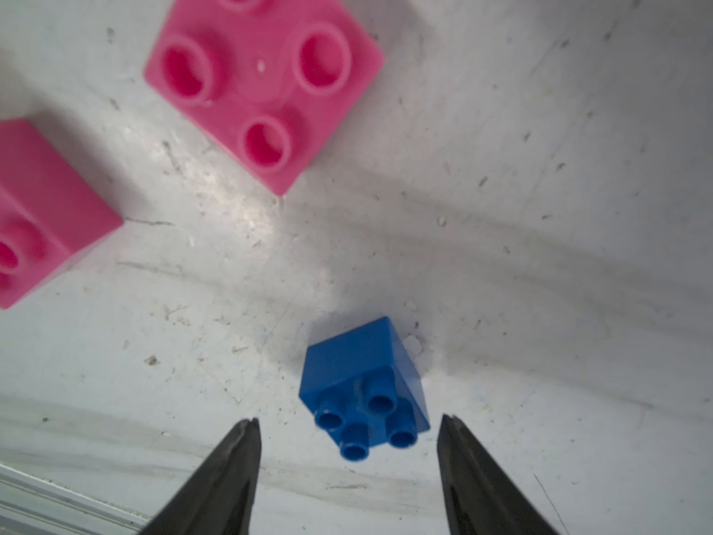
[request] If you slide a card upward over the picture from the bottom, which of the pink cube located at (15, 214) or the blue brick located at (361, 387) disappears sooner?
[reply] the blue brick
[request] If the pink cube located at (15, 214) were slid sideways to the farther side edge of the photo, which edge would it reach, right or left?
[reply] right
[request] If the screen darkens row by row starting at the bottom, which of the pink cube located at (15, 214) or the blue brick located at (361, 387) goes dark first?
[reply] the blue brick
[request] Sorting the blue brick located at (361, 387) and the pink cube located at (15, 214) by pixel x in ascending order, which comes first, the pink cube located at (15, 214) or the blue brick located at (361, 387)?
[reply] the pink cube
